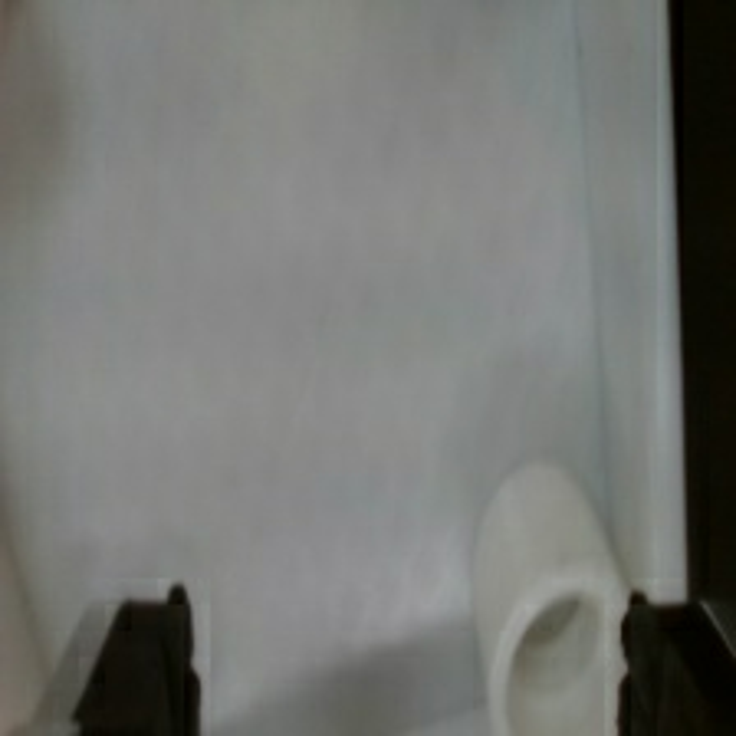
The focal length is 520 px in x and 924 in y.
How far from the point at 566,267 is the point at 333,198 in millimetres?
58

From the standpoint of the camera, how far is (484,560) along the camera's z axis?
138mm

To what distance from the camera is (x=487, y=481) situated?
0.450ft

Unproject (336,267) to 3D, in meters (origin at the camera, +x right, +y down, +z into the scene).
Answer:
(-0.009, -0.013, 0.127)

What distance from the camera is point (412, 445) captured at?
0.135m

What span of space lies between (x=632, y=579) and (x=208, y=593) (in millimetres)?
115

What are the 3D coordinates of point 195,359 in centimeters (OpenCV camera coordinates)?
(-4.4, 0.0, 13.0)

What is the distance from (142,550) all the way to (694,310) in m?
0.146

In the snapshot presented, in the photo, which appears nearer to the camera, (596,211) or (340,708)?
(596,211)

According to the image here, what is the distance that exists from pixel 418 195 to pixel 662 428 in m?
0.072

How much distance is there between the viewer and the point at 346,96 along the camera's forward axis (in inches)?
4.71

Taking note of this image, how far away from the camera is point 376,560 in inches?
5.49

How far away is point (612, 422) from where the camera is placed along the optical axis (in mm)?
135

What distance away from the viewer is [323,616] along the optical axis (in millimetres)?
141

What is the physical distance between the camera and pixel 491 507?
0.455 ft

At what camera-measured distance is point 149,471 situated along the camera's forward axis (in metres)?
0.134

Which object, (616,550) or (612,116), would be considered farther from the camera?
(616,550)

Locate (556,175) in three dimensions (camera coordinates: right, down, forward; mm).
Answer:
(43, -25, 122)

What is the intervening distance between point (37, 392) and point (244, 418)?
0.169 feet

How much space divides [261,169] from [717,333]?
11.5 cm
